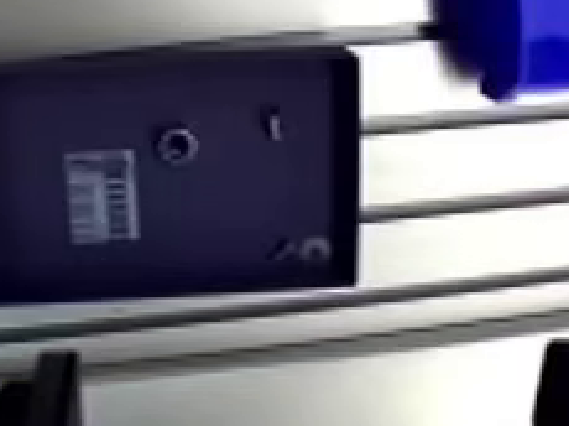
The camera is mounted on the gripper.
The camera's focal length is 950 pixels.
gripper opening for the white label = 3.7 centimeters
